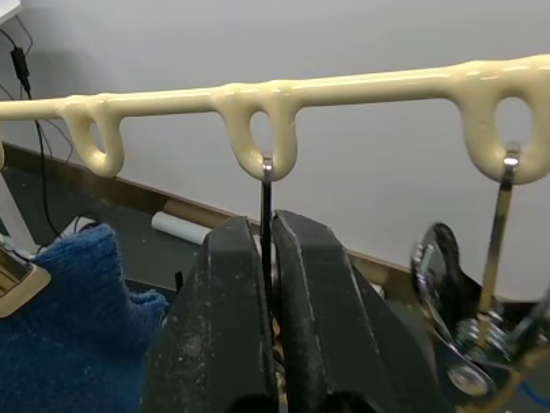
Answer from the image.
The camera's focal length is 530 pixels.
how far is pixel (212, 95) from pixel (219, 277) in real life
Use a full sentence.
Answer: Pixel (212, 95) lies at a distance from pixel (219, 277) of about 4.4 cm.
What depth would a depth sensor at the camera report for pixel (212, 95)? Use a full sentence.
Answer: The range from the camera to pixel (212, 95) is 10.5 cm.
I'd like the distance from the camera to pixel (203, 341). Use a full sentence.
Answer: The z-distance from the camera to pixel (203, 341) is 6.5 cm.
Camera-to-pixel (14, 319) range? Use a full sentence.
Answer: Seen from the camera, pixel (14, 319) lies at a depth of 17.2 cm.
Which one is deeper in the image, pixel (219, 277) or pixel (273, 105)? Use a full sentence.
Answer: Of the pair pixel (273, 105) and pixel (219, 277), the one farther out is pixel (273, 105).
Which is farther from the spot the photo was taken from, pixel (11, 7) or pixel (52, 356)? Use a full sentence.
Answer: In terms of distance to the camera, between pixel (11, 7) and pixel (52, 356) the larger belongs to pixel (11, 7).
